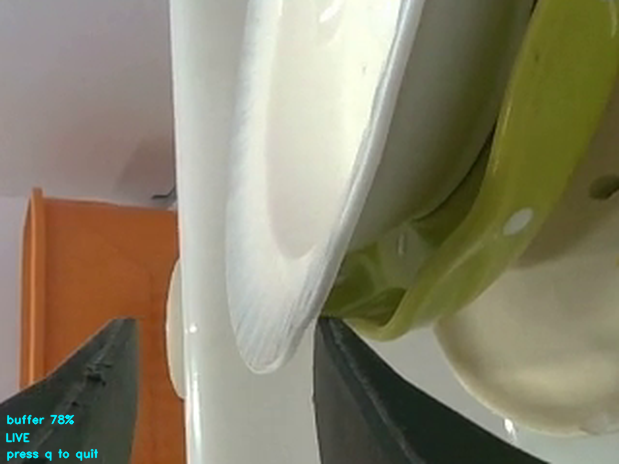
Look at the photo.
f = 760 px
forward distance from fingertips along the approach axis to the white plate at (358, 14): 13.8 cm.
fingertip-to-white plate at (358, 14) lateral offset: Right: 4.3 cm.
